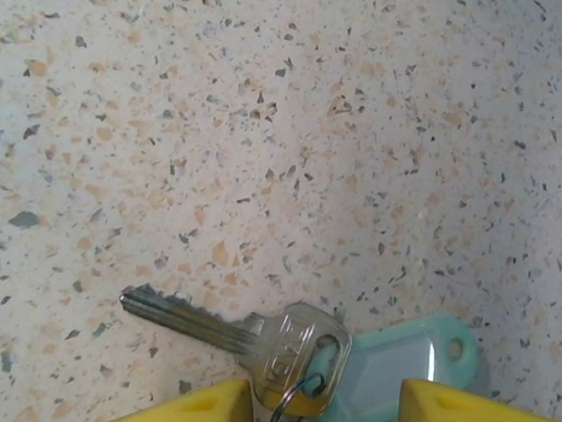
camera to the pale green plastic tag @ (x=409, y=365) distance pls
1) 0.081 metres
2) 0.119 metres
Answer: 2
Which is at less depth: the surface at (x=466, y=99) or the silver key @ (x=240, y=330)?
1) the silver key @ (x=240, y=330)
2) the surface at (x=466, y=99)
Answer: 1
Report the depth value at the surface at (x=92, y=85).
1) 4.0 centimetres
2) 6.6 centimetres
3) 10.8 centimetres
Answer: 3
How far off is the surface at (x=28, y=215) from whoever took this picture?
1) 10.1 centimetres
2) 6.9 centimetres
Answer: 1
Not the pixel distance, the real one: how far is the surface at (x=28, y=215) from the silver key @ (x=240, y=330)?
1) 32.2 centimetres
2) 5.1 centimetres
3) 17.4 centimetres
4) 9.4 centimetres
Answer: 2
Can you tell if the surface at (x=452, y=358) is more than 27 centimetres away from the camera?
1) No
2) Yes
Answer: 1
